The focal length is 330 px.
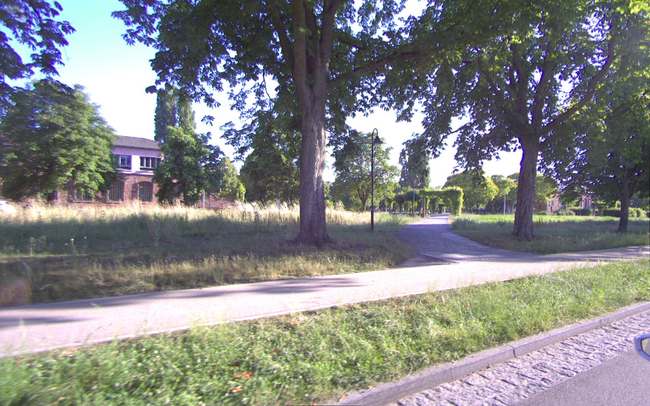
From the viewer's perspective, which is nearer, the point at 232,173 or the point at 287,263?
the point at 287,263

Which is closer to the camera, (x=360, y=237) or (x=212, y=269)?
(x=212, y=269)

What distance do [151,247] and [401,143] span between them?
11.6 m

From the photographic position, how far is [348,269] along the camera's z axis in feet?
24.6

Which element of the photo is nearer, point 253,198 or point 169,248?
point 169,248

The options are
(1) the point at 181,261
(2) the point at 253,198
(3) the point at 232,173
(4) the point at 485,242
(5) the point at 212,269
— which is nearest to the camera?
(5) the point at 212,269

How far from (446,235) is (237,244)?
30.5 ft

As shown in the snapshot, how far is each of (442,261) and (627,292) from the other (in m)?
3.79

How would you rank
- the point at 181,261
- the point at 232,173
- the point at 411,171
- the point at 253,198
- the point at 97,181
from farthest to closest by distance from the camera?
the point at 232,173, the point at 253,198, the point at 97,181, the point at 411,171, the point at 181,261

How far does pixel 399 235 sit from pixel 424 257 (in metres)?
4.60

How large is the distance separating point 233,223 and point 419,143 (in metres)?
9.84

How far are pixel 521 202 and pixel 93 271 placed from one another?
14.7 metres

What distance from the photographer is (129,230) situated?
12.4 m

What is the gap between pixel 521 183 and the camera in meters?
13.9

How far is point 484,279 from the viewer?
669 centimetres

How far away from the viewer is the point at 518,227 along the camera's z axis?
14048mm

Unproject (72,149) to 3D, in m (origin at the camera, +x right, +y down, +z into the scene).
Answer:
(-18.67, -3.94, 24.42)

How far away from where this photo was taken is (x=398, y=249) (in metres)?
10.1

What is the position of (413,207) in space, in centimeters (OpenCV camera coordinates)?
(1732, 46, 6737)

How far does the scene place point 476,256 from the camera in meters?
9.86

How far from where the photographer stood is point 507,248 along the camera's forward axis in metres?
11.6

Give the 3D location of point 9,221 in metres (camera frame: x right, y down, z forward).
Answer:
(-13.85, 0.67, 14.54)

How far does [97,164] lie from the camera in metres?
26.7
